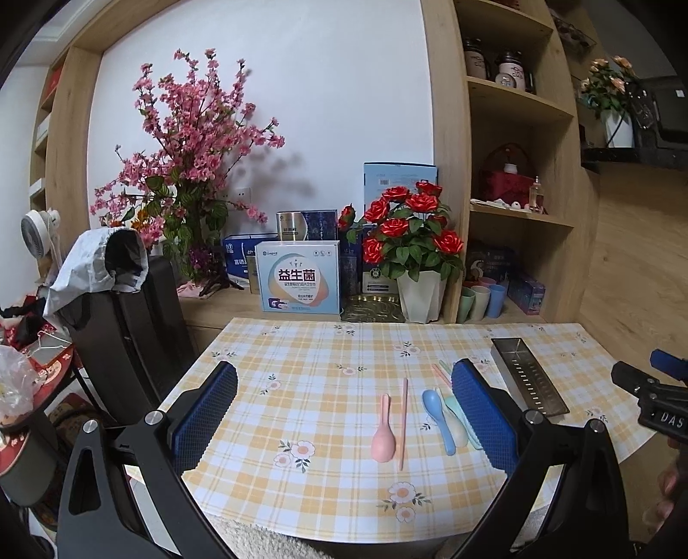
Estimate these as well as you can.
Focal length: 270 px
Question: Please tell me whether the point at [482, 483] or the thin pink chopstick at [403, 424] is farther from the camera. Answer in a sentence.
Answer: The thin pink chopstick at [403, 424] is the farther one.

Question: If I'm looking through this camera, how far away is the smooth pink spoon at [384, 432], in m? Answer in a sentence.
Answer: I'd estimate 0.390 m.

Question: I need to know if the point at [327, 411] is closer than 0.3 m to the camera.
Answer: No.

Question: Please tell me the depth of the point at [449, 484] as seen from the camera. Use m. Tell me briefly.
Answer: Close to 0.285 m.

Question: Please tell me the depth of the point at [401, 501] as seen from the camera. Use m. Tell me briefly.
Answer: Estimated at 0.270 m.

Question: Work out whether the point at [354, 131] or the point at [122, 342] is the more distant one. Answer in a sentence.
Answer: The point at [354, 131] lies farther out.

